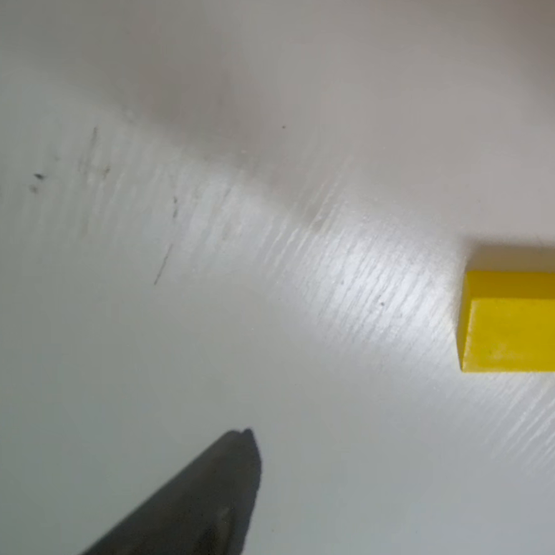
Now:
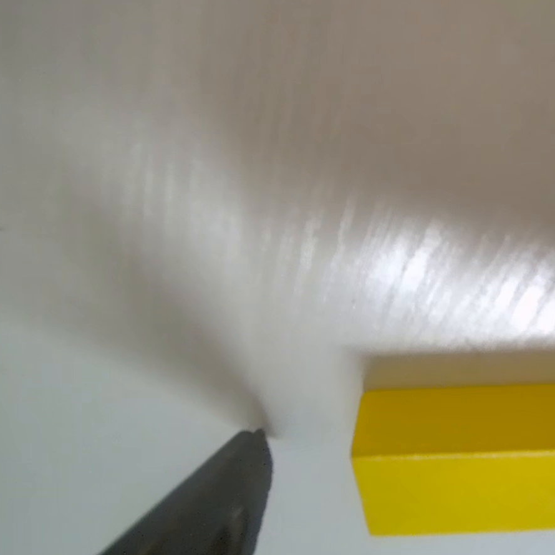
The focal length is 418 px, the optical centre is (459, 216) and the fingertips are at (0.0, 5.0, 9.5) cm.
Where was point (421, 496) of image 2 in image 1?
[506, 334]
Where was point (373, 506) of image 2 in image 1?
[475, 342]
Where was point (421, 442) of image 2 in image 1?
[513, 293]
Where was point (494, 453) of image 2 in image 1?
out of view
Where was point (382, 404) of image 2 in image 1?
[481, 278]
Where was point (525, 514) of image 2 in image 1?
out of view
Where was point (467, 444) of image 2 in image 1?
[539, 296]
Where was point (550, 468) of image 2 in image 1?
out of view
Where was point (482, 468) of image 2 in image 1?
[547, 312]
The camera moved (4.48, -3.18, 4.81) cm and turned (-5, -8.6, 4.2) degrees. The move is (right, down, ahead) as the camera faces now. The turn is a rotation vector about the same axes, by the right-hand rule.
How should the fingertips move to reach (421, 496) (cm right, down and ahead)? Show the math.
Match in image 1: (506, 334)
Lens distortion: small
Without the rotation = (506, 334) rotated by (5, 8.6, -4.2) degrees = (577, 292)
Disparity in y = 292 − 496 = -204 px
Pixels from centre = 292 − 216 = 76 px
Depth = (focal length × move down − pixels from centre × move ahead) / disparity = (418 × (-3.18) − 76 × 4.81) / (-204) = (-1329.24 − 365.56) / (-204) = -1694.8 / (-204) = 8.3 cm
Right of the camera ≈ -0.8 cm
Down from the camera ≈ 5.2 cm
From the fingertips = (right, down, depth) − fingertips = (-0.8, 5.2, 8.3) − (0.0, 5.0, 9.5) = (-0.8, 0.2, -1.2) cm
Between the fingers? yes
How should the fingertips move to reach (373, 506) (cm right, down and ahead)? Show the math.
Match in image 1: (475, 342)
Lens distortion: small
Without the rotation = (475, 342) rotated by (5, 8.6, -4.2) degrees = (546, 301)
Disparity in y = 301 − 506 = -205 px
Pixels from centre = 301 − 216 = 85 px
Depth = (focal length × move down − pixels from centre × move ahead) / disparity = (418 × (-3.18) − 85 × 4.81) / (-205) = (-1329.24 − 408.85) / (-205) = -1738.09 / (-205) = 8.5 cm
Right of the camera ≈ -1.8 cm
Down from the camera ≈ 5.5 cm
From the fingertips = (right, down, depth) − fingertips = (-1.8, 5.5, 8.5) − (0.0, 5.0, 9.5) = (-1.8, 0.5, -1.0) cm
Between the fingers? yes
